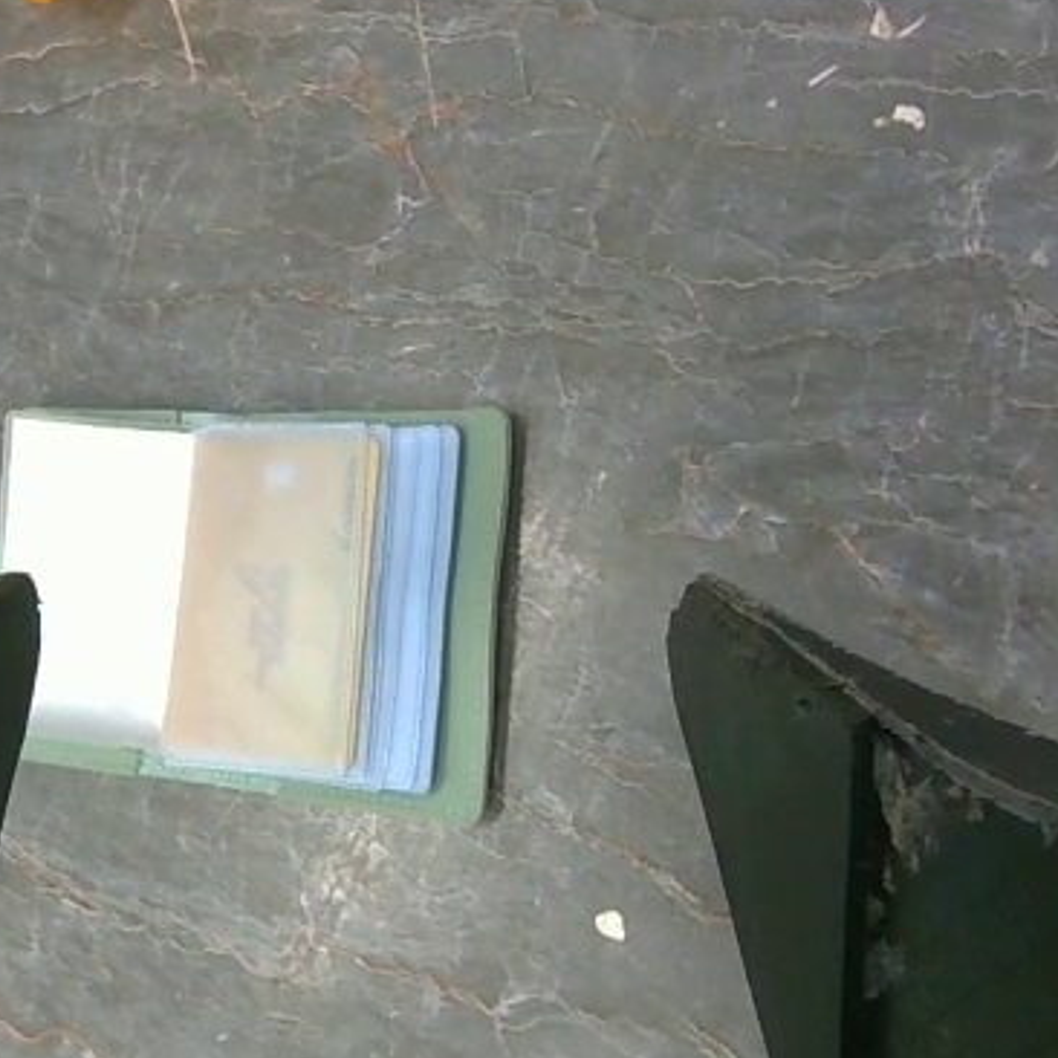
wondering how long the tan-orange credit card at <284, 495> is
Use meters. -> 0.088 m
For this image, determine the depth of the tan-orange credit card at <284, 495>. Use meters. -> 0.300 m
